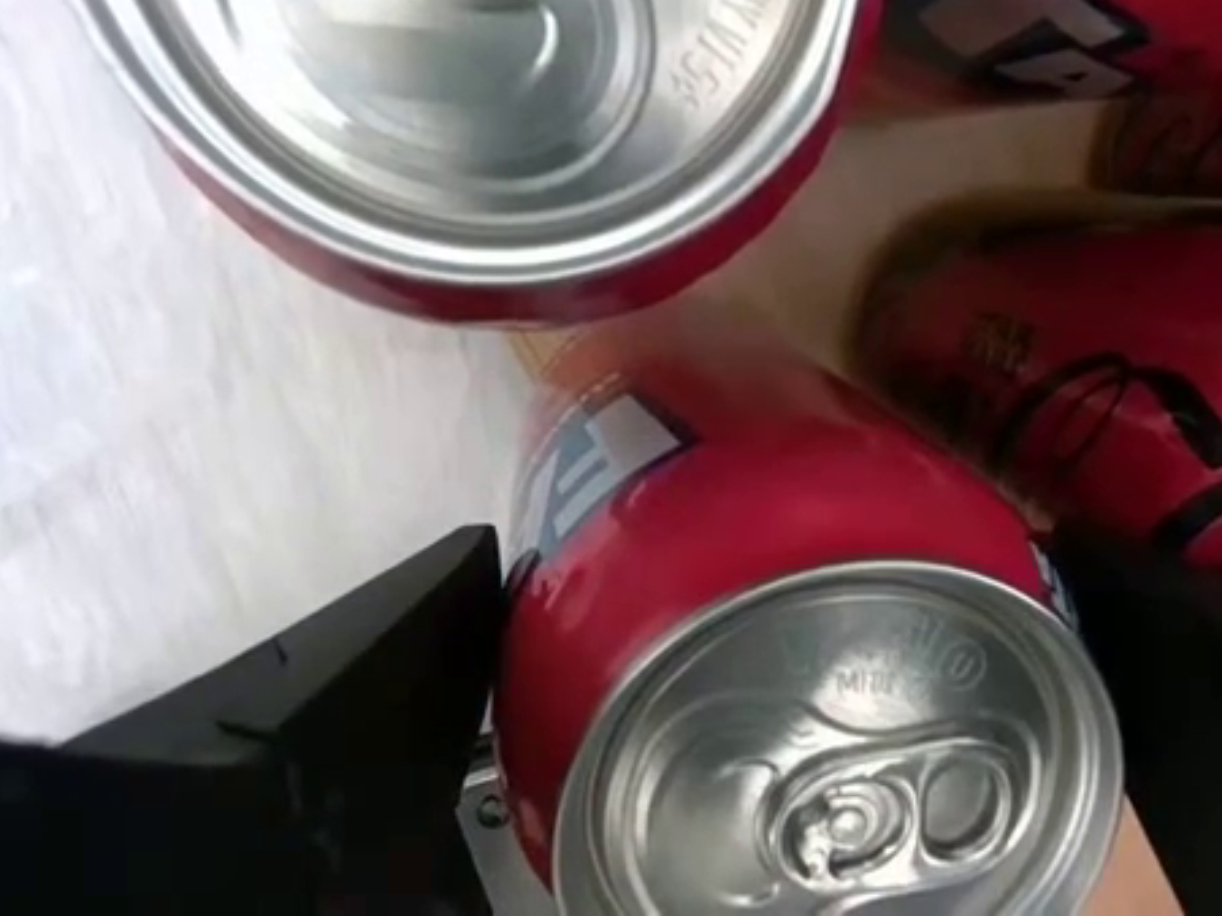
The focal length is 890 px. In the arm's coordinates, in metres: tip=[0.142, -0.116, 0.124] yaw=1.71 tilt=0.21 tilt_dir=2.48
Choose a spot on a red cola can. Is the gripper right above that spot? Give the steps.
Red cola can: at (803, 714)
Spot straight below the gripper: (766, 575)
Gap right in the picture ≈ -0.004 m
Gap up in the picture ≈ 0.000 m
Picture right, in the arm's axes = (cos(yaw), sin(yaw)) = (cos(1.71), sin(1.71)) = (-0.139, 0.990)
Picture up, in the arm's axes = (-sin(yaw), cos(yaw)) = (-0.990, -0.139)
Move = gap right × picture right + gap up × picture up = -0.004 × (-0.139, 0.990) + 0.000 × (-0.990, -0.139) = (0.001, -0.004) m
New position = tip + move = (0.142, -0.116) + (0.001, -0.004) = (0.143, -0.120) m
Distance to move = √(0.001² + (-0.004)²) = 0.004 m
Lined up (within 0.02 m)? 0.004 < 0.02, so yes
